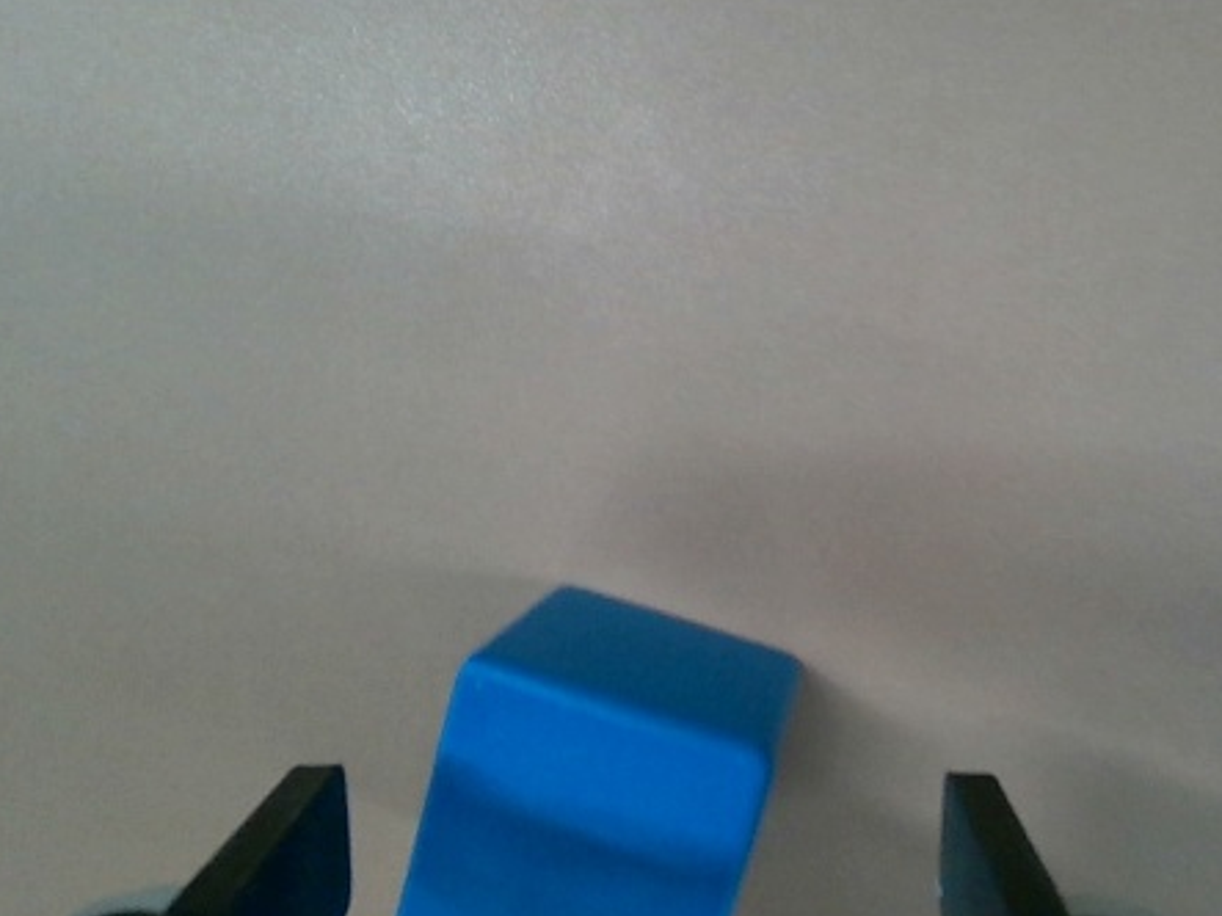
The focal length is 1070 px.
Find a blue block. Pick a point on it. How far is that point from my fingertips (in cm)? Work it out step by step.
Where the fingertips would meet: at (656, 804), depth: about 16.4 cm
Blue block: at (594, 848), depth: about 15.4 cm
Forward = object depth - fingertip depth = 15.4 - 16.4 = -1.0 cm
Right of the fingertips: about -0.8 cm
Down from the fingertips: about 0.3 cm
Total distance = sqrt(forward^2 + right^2 + down^2) = sqrt((-1.0)^2 + (-0.8)^2 + 0.3^2) = 1.3 cm
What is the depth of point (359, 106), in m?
0.203
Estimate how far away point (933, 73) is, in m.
0.187
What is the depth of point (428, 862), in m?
0.158
